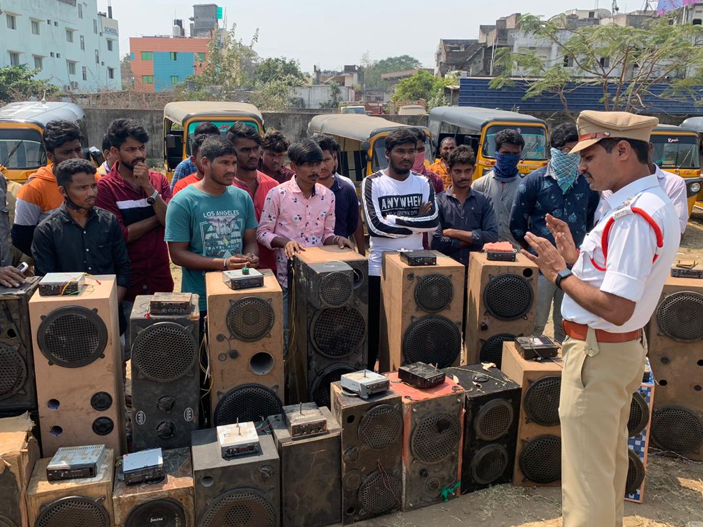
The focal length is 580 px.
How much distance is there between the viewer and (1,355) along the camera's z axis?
2.92m

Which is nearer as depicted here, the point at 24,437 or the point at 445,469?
the point at 24,437

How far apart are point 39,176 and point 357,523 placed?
302cm

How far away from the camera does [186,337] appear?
3033mm

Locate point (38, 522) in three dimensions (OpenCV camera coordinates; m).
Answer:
(-1.44, 1.19, 2.67)

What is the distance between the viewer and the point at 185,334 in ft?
9.94

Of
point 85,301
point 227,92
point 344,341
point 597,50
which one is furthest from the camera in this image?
point 227,92

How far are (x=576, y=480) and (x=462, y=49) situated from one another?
4360cm

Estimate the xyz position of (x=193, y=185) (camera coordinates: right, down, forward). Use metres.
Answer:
(-1.01, -0.50, 3.68)

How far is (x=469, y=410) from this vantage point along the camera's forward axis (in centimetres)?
337

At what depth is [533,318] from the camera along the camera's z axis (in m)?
3.94

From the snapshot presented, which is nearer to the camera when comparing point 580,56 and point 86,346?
point 86,346

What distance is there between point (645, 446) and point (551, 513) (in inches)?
26.9

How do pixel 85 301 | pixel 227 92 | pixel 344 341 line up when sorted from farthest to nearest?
1. pixel 227 92
2. pixel 344 341
3. pixel 85 301

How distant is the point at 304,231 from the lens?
13.5ft

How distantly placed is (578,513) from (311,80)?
44535 mm

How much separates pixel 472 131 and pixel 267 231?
7.31 metres

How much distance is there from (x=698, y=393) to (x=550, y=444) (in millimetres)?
1144

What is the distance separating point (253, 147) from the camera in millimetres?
4381

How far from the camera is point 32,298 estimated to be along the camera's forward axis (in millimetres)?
2875

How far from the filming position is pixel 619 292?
2226 millimetres

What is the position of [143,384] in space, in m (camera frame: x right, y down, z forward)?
(-1.08, 0.63, 3.03)

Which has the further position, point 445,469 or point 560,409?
point 445,469
